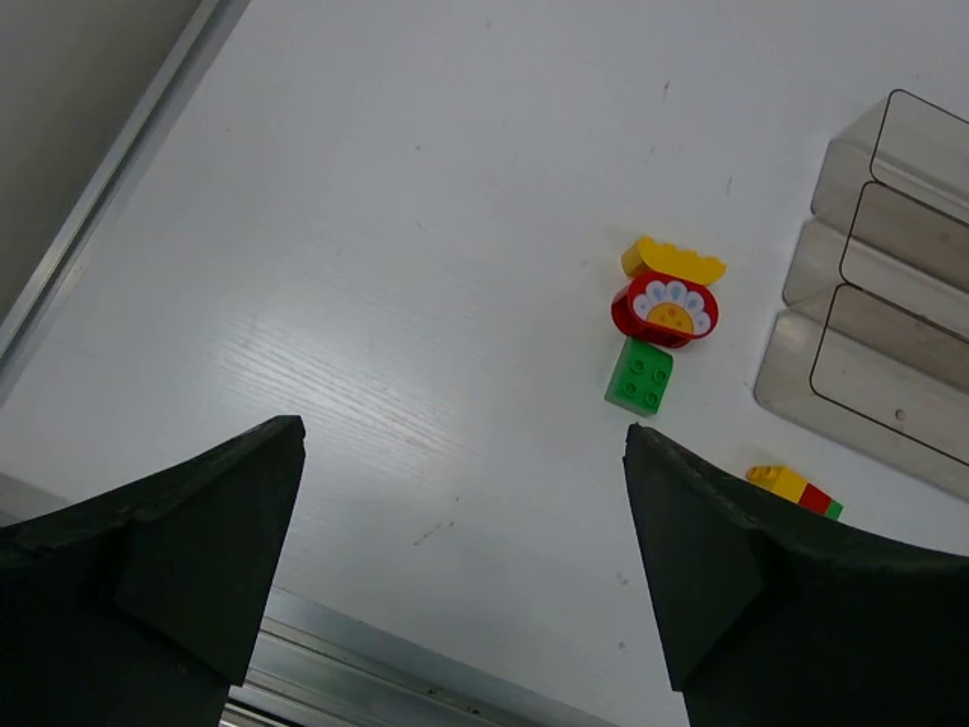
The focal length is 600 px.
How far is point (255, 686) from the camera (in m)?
0.35
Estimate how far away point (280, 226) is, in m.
0.39
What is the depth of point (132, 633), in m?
0.08
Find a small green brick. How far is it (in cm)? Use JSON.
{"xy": [644, 367], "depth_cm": 38.4}
